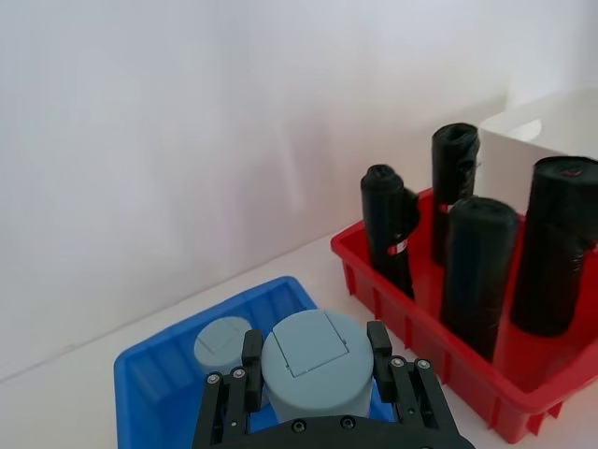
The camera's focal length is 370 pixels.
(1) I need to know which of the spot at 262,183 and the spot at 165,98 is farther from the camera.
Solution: the spot at 262,183
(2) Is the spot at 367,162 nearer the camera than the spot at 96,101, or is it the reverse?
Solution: the spot at 96,101
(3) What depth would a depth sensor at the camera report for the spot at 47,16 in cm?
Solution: 29.5cm
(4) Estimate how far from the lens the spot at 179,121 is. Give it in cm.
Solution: 37.5cm
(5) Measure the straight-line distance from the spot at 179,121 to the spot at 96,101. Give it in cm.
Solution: 7.6cm
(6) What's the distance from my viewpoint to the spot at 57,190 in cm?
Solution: 34.9cm
